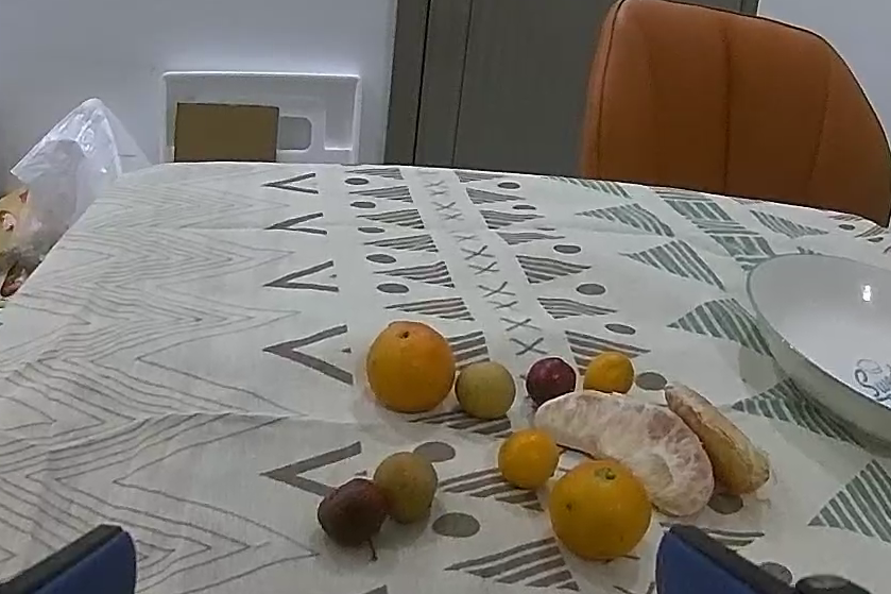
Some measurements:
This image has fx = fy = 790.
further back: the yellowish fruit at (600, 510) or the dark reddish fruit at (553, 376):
dark reddish fruit
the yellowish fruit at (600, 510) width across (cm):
3.7
